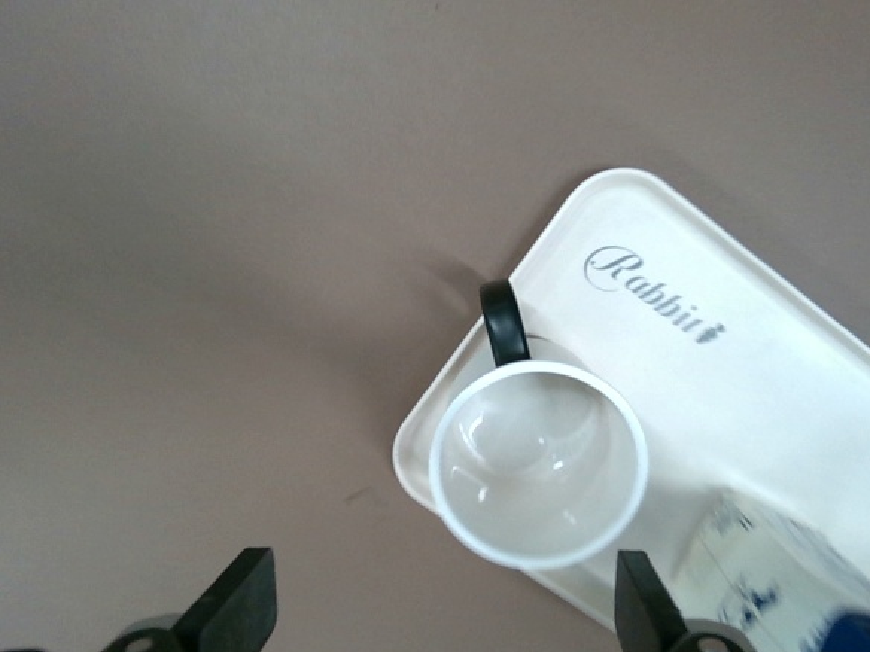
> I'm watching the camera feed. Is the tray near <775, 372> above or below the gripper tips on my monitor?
above
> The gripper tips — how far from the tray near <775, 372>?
~10 inches
